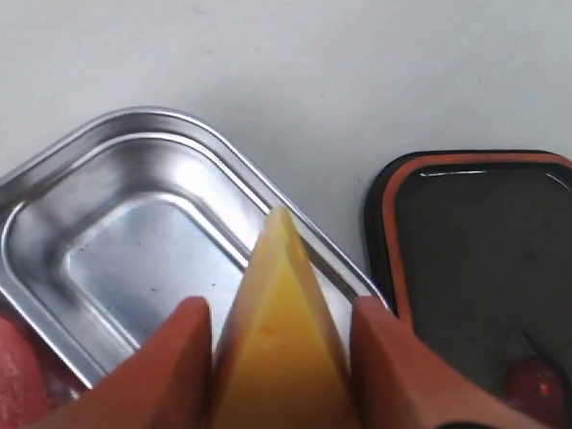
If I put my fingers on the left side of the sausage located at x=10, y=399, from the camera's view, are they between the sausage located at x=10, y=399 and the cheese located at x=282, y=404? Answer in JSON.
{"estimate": "no"}
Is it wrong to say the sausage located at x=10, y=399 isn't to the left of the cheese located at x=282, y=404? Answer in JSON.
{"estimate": "yes"}
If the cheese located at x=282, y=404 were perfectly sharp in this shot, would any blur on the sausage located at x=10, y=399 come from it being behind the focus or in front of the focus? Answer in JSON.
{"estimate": "behind the focus"}
